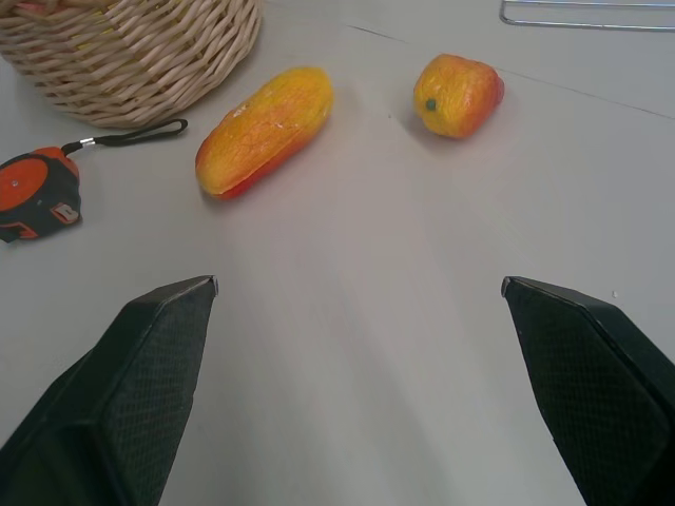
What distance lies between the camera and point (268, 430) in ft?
0.693

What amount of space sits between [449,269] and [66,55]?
27.6 centimetres

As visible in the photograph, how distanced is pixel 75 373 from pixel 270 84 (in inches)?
9.64

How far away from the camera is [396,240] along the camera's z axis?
0.258m

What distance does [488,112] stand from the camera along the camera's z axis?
263 millimetres

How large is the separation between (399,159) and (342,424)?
6.96 inches

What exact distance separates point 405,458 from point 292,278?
117 mm

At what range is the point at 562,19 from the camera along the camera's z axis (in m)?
0.338

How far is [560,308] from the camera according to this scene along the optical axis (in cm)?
7.9

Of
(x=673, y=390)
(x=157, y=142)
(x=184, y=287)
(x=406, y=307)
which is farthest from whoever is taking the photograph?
(x=157, y=142)

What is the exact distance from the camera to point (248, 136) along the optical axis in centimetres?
25.4

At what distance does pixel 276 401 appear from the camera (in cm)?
21.8

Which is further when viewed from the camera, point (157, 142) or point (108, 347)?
point (157, 142)

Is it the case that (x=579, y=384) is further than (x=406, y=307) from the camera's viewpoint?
No

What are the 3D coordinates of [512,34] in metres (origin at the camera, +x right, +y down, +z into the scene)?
(0.148, -0.179, 0.337)

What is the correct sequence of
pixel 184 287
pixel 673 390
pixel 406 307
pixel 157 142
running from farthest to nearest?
pixel 157 142, pixel 406 307, pixel 184 287, pixel 673 390

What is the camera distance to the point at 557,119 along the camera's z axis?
28.8 cm

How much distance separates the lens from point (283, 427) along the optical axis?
0.211 meters

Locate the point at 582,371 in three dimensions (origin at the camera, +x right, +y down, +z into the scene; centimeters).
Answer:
(4.4, 2.1, 7.2)

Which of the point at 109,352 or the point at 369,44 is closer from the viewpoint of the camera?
the point at 109,352

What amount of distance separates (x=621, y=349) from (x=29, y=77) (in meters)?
0.376

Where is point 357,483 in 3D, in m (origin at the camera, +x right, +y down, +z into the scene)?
(0.012, 0.109, 0.195)

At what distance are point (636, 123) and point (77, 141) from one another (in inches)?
16.23
